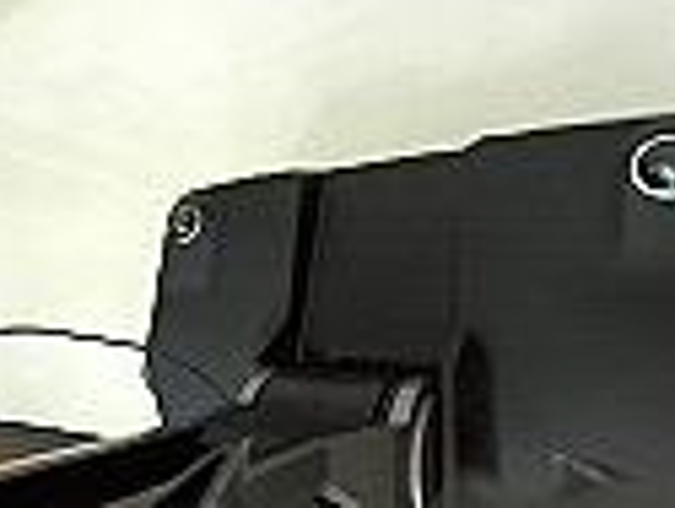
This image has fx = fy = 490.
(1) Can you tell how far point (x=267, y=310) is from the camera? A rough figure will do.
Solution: I'd say 22 in.
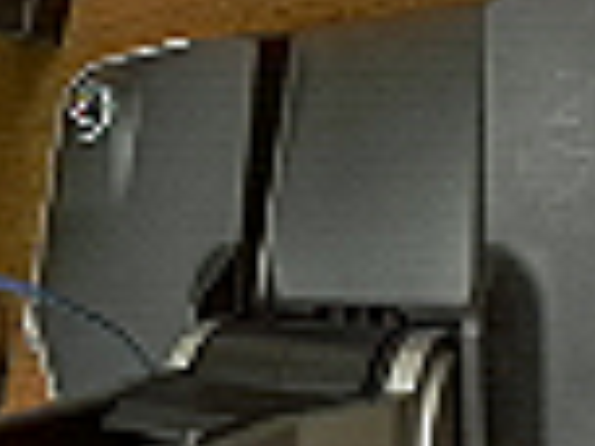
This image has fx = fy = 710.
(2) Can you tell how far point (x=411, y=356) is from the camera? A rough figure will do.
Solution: I'd say 15 in.
